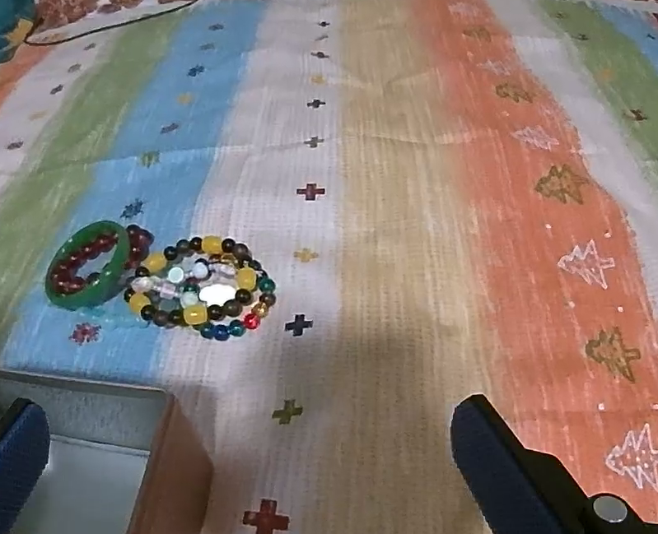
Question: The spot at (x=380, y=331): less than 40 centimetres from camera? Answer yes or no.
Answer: Yes.

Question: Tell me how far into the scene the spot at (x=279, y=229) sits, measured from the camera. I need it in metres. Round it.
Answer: The spot at (x=279, y=229) sits about 0.34 metres away.

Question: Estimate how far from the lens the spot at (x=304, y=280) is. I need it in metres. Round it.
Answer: The depth is 0.31 metres.

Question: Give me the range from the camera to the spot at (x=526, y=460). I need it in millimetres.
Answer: Roughly 85 millimetres from the viewpoint.

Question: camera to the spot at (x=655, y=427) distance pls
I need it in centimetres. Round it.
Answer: The camera is 23 centimetres from the spot at (x=655, y=427).

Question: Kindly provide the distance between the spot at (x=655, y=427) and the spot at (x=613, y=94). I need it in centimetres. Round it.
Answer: Approximately 37 centimetres.

